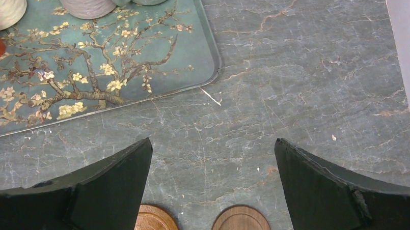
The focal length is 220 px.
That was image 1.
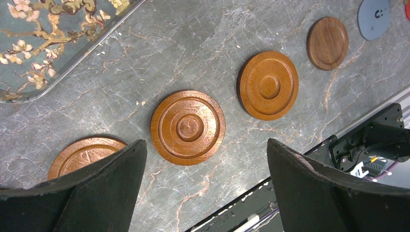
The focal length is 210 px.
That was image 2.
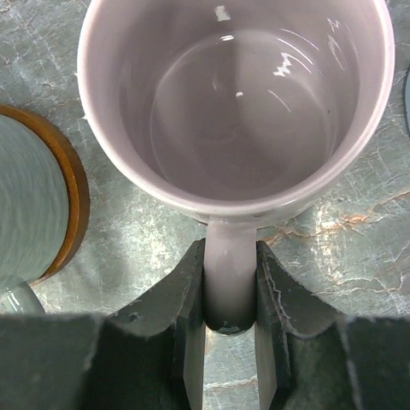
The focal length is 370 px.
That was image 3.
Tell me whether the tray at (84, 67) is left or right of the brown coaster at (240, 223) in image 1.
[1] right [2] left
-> 2
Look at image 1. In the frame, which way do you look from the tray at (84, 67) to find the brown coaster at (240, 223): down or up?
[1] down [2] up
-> 1
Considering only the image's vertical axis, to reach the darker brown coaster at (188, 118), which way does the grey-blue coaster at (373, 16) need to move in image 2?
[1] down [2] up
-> 1
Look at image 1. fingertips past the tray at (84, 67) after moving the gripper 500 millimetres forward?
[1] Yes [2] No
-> 1
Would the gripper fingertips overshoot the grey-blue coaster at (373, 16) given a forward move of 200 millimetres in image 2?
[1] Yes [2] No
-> 2
